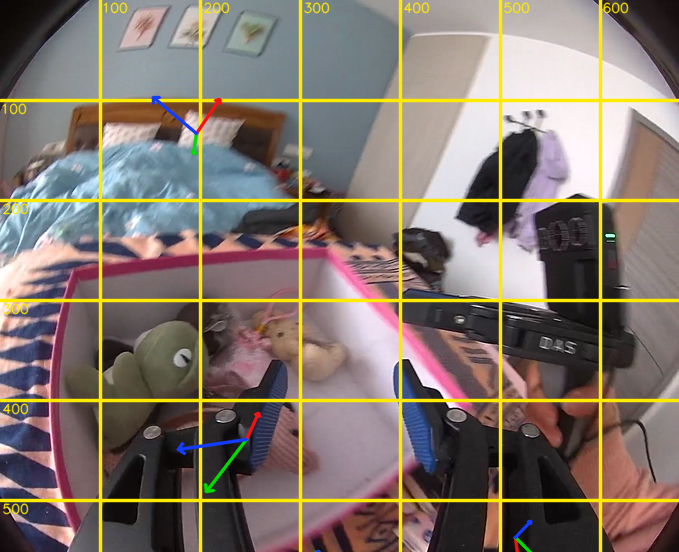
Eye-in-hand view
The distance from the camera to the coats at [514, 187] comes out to 1044 millimeters.
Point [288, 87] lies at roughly 1505 millimeters from the camera.
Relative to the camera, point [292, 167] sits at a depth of 2022 millimeters.
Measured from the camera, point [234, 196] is 1025 millimeters away.
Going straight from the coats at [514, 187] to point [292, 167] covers 1726 millimeters.
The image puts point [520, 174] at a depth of 1016 millimeters.
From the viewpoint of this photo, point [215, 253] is 229 millimeters away.
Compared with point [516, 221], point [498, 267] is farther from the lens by 212 millimeters.
